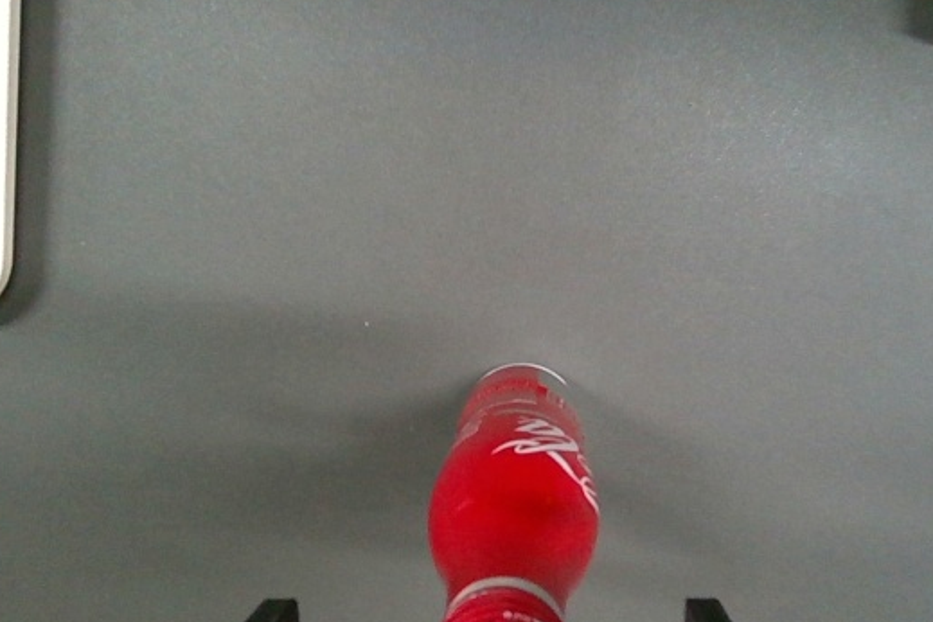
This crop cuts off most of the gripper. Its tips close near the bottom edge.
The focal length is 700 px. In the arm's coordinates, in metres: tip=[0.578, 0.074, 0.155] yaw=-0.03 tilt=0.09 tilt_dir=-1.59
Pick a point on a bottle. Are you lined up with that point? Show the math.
Bottle: at (513, 518)
Going straight down, the gripper lands at: (484, 614)
Offset right in the picture ≈ 0.007 m
Offset up in the picture ≈ 0.016 m
Picture right, in the arm's axes = (cos(yaw), sin(yaw)) = (cos(-0.03), sin(-0.03)) = (1.000, -0.030)
Picture up, in the arm's axes = (-sin(yaw), cos(yaw)) = (0.030, 1.000)
Move = offset right × picture right + offset up × picture up = 0.007 × (1.000, -0.030) + 0.016 × (0.030, 1.000) = (0.007, 0.016) m
New position = tip + move = (0.578, 0.074) + (0.007, 0.016) = (0.585, 0.090) m
Length of the move = √(0.007² + 0.016²) = 0.017 m
Lined up (within 0.02 m)? 0.017 < 0.02, so yes
